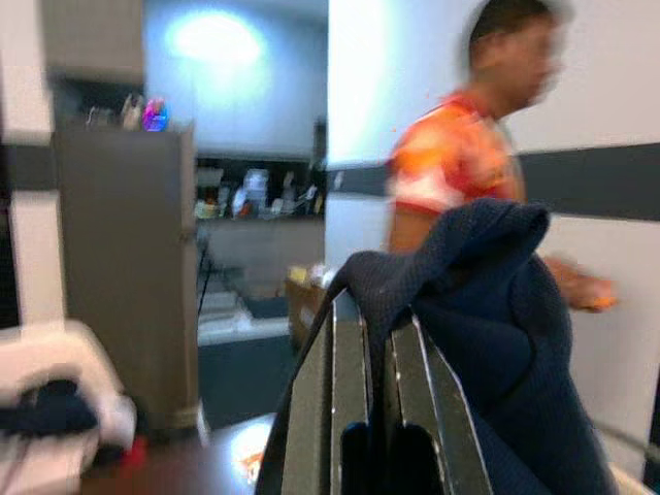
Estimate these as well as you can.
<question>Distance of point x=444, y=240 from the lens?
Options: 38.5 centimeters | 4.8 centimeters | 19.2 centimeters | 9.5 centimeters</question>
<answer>9.5 centimeters</answer>
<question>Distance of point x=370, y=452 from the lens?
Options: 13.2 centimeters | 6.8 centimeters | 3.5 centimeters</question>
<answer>6.8 centimeters</answer>
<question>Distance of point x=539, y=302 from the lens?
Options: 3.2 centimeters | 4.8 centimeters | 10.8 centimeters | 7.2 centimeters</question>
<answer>10.8 centimeters</answer>
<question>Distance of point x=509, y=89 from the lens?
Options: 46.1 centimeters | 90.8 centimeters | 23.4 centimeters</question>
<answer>90.8 centimeters</answer>
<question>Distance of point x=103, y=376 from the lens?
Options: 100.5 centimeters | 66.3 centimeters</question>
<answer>100.5 centimeters</answer>
